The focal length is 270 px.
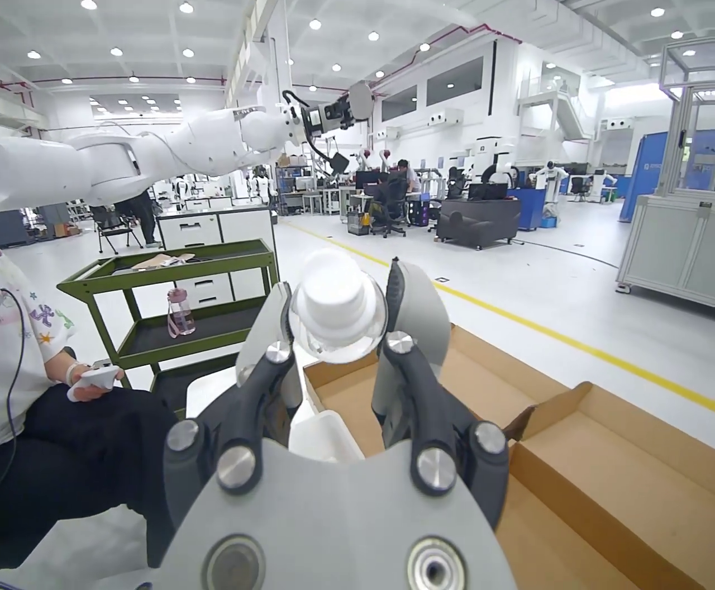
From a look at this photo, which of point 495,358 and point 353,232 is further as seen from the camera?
point 353,232

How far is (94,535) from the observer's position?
2.544ft

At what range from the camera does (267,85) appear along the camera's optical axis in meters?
3.939

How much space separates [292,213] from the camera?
6.557m

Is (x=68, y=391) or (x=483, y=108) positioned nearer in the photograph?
(x=68, y=391)

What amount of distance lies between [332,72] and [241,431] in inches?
286.91

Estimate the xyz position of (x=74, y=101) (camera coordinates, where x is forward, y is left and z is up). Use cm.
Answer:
(517.8, 576.9, 386.2)

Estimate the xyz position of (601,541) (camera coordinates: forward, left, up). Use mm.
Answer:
(276, -320, -321)

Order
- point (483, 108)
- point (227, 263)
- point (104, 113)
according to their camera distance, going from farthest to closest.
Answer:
point (104, 113) > point (483, 108) > point (227, 263)

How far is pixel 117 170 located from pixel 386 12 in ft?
16.433

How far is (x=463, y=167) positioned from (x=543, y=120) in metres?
1.704

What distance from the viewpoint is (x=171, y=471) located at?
6.2 cm

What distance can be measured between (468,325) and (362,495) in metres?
1.982

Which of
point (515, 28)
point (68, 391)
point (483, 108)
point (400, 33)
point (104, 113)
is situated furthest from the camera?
point (104, 113)

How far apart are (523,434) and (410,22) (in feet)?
18.147

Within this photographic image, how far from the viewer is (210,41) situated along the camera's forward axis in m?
4.431

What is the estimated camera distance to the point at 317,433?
43.3cm

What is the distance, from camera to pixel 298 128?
548mm

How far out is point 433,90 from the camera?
5.537 metres

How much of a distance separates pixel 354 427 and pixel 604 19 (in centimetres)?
464.5

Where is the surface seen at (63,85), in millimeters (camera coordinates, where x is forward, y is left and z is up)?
(4868, 5769, 4043)

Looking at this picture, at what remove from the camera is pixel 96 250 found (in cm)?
354.3

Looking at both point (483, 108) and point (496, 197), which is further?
point (483, 108)
